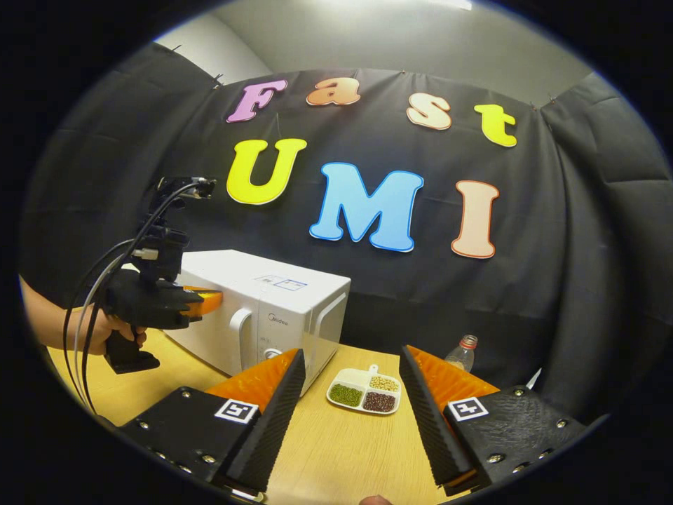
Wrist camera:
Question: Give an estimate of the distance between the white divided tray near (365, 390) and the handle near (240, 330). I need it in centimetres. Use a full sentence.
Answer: Going straight from the white divided tray near (365, 390) to the handle near (240, 330) covers 29.6 cm.

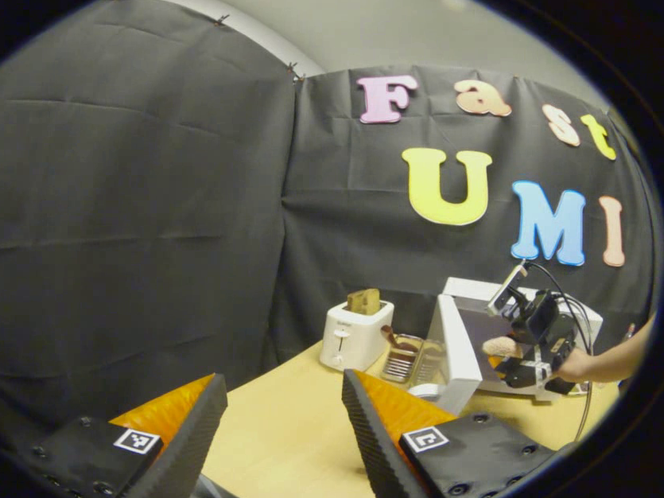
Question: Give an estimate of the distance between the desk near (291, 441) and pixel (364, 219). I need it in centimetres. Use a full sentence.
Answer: Going straight from the desk near (291, 441) to pixel (364, 219) covers 85.3 cm.

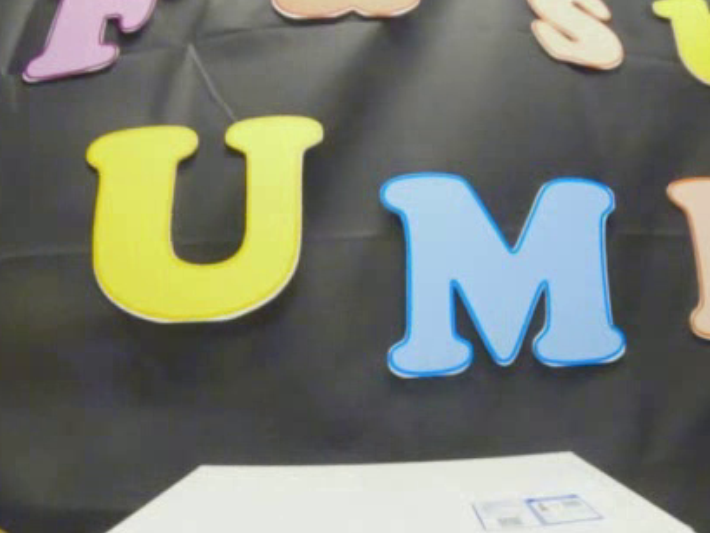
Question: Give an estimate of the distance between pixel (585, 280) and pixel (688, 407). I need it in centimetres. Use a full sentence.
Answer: Going straight from pixel (585, 280) to pixel (688, 407) covers 28.5 cm.

